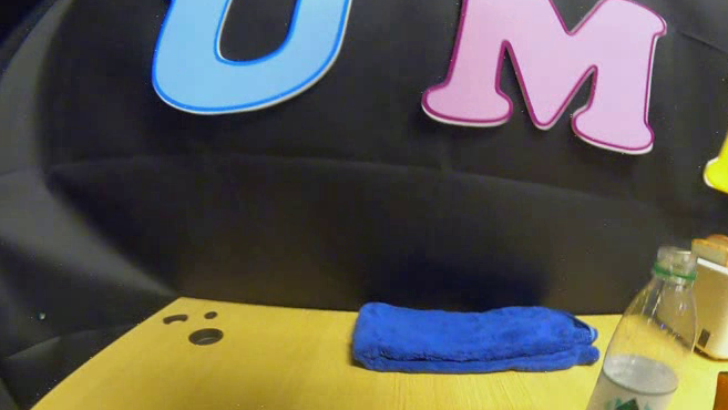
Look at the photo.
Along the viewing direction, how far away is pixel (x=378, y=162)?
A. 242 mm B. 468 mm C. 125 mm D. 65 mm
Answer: B
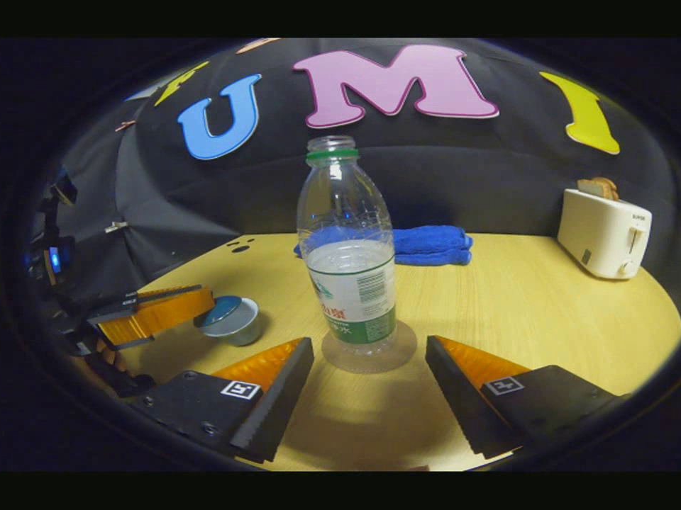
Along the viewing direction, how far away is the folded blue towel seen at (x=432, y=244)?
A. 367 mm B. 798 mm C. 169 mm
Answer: A
